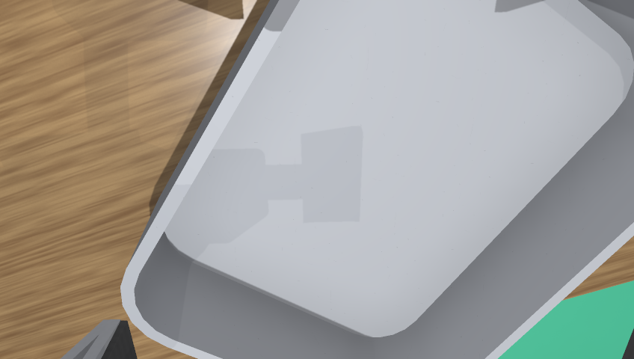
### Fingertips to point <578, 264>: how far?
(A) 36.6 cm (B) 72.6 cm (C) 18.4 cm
(C)

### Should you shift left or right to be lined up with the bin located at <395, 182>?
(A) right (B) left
(A)

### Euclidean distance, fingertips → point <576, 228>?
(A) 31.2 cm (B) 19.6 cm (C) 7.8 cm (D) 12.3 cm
(B)

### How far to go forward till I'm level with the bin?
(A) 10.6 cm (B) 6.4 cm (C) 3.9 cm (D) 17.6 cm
(D)

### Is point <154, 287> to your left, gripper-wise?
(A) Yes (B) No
(A)

